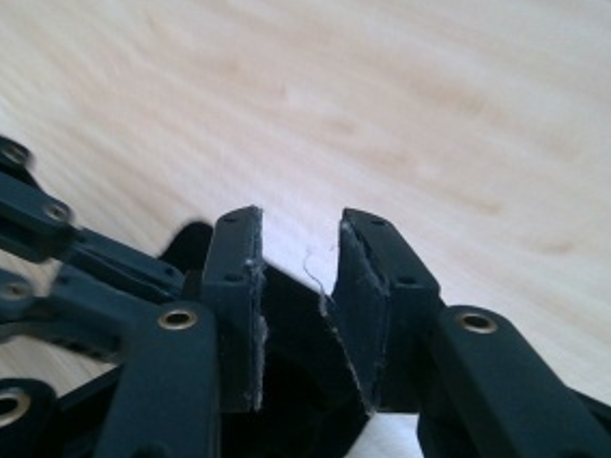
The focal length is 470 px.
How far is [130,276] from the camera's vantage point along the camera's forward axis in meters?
0.134

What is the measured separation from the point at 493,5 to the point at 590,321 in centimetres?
24.4

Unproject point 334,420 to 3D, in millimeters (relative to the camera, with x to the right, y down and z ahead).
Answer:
(9, 64, 158)

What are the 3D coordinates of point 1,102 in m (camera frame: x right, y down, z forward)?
(-0.188, -0.079, 0.272)

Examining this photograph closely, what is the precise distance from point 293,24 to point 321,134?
11.3cm

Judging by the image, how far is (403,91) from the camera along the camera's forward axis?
28.3 cm

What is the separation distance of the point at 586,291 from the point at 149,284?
6.91 inches

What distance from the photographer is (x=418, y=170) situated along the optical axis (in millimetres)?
243

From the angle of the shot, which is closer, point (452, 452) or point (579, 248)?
point (452, 452)

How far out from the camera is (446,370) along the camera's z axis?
0.069 metres

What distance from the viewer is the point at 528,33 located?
12.62 inches

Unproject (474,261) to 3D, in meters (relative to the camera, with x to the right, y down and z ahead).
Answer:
(0.073, 0.014, 0.210)

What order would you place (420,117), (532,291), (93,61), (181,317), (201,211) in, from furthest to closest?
(93,61)
(420,117)
(201,211)
(532,291)
(181,317)

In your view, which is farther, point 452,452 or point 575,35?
point 575,35

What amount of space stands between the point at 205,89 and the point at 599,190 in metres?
0.217

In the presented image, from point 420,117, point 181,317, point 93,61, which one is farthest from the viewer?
point 93,61

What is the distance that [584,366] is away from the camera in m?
0.183

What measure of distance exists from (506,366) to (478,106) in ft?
0.786

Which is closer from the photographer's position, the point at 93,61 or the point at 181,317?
the point at 181,317

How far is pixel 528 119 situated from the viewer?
0.269 metres

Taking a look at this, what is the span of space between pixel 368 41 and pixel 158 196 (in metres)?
0.179

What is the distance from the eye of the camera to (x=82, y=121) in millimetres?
262

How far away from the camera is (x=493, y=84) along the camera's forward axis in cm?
28.7
